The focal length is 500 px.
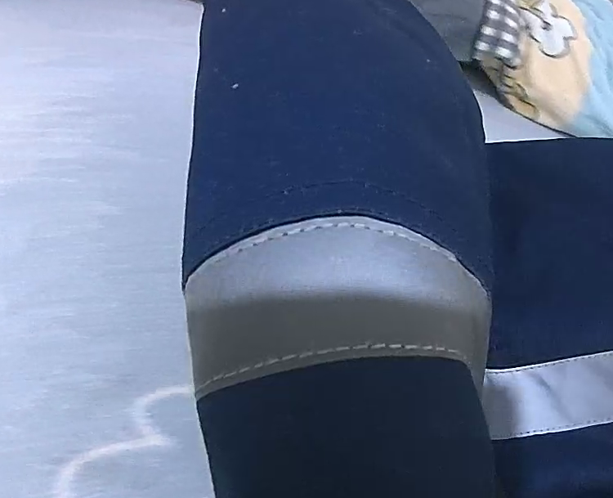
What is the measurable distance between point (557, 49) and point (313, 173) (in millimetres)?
542

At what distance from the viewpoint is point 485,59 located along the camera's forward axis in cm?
52.2

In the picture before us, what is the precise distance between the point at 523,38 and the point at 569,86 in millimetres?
80

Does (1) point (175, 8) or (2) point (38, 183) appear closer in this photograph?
(2) point (38, 183)

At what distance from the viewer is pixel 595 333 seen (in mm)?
150

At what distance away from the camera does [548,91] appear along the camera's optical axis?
51.8cm

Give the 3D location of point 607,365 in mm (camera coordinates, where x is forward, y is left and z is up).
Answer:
(143, -100, -36)

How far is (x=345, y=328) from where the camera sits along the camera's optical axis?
8.8cm

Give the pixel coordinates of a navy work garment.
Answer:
(344, 166)

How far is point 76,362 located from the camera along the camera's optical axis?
218 mm

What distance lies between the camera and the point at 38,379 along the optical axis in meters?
0.207

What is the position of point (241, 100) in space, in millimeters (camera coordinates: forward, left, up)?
(122, 17, 37)

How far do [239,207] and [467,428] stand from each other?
0.062 meters

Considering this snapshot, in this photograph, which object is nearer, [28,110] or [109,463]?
[109,463]

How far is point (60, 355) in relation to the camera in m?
0.218

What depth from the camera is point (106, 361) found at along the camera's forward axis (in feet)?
0.730

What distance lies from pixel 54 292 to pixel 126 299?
0.040 metres

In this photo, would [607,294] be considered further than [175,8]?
No
